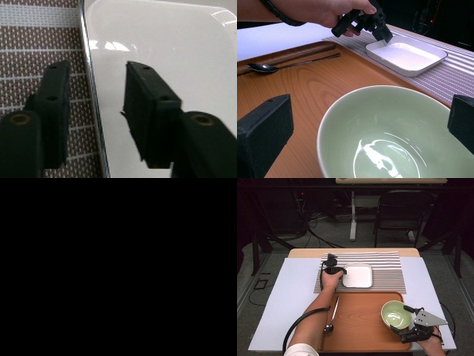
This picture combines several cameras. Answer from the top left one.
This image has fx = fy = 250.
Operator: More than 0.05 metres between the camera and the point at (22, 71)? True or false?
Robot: True.
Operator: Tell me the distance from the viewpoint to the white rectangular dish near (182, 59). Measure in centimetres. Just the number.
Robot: 15.6
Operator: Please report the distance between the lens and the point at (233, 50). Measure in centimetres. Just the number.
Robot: 18.3
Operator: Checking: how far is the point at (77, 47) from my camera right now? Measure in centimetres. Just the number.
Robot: 12.2
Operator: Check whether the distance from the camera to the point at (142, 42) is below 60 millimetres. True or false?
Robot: False.
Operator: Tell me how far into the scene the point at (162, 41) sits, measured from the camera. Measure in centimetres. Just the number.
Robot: 15.0
